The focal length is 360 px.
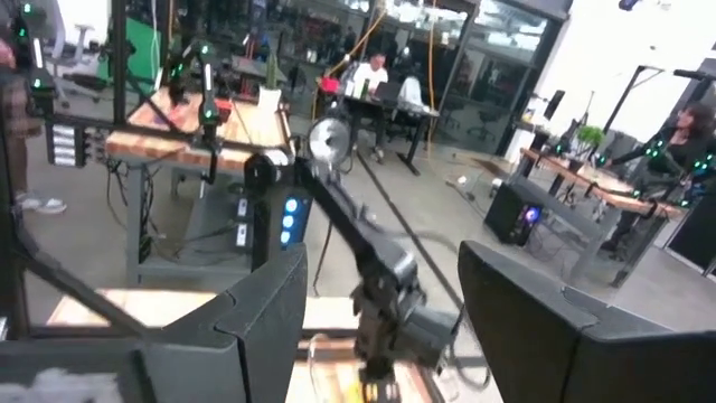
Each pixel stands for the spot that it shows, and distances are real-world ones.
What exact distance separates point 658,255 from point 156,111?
5.75 m

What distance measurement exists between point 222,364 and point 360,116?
5.12 meters

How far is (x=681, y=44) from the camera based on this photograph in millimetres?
3866

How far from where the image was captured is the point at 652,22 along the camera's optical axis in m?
4.09

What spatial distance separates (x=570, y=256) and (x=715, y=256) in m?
1.75

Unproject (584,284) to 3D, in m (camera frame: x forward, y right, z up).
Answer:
(3.384, 2.139, -0.790)

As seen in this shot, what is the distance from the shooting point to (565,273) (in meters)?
3.48

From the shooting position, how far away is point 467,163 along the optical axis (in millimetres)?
5718

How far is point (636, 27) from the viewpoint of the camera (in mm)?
4226

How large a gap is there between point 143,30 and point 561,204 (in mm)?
4343

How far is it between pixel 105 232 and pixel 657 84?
5.07 meters

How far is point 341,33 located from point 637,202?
3.69m

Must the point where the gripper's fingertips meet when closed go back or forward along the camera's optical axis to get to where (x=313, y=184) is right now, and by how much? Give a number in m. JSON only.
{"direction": "forward", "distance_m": 0.429}

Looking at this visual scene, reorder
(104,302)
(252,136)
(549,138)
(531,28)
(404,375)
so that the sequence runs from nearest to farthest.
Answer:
(104,302)
(404,375)
(252,136)
(549,138)
(531,28)

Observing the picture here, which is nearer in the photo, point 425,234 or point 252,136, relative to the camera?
point 252,136

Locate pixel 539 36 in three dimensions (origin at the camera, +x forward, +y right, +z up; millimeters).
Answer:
(5130, 2607, 2329)

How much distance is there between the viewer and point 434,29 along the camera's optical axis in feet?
15.81

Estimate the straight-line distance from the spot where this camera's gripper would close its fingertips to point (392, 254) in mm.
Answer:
398

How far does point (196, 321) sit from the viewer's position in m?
0.06

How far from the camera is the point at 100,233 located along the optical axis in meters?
2.24

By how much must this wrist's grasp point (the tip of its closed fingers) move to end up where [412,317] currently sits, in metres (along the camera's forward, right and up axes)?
(0.377, 0.064, -0.137)

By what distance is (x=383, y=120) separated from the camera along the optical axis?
201.04 inches

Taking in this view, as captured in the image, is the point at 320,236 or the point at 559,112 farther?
the point at 559,112

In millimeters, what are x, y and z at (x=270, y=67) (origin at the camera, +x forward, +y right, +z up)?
(2758, -653, 1007)

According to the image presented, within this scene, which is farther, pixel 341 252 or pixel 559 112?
pixel 559 112

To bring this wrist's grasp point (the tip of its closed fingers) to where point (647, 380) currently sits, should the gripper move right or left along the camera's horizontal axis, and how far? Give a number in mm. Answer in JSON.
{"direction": "right", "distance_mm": 27}

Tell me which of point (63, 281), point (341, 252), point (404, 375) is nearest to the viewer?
point (63, 281)
